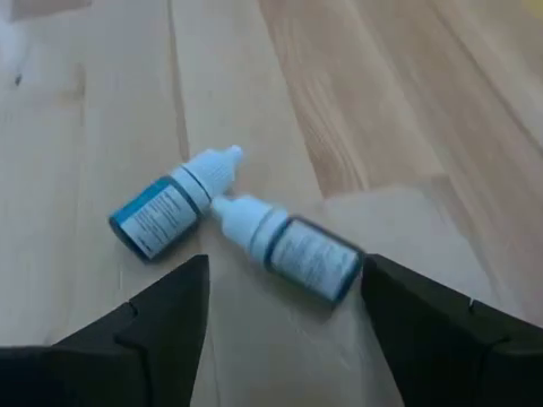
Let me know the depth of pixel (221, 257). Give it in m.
around 0.118 m

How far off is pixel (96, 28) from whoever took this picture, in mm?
around 182 mm

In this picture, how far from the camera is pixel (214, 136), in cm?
around 14.3 cm

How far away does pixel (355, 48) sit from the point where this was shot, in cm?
around 16.2 cm

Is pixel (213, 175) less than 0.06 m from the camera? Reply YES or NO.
NO

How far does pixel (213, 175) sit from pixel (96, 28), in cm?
around 12.4 cm

